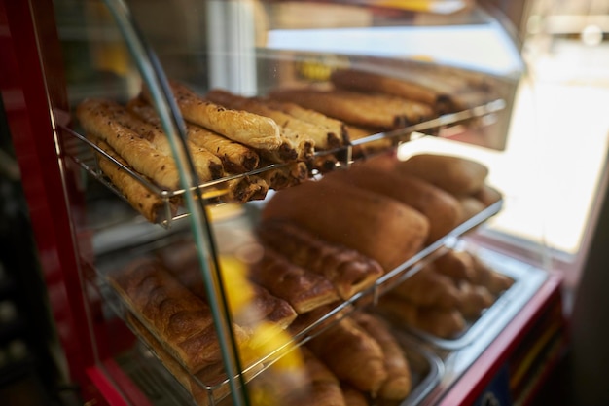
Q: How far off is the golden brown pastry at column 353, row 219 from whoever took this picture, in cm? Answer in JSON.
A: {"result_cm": 60.9}
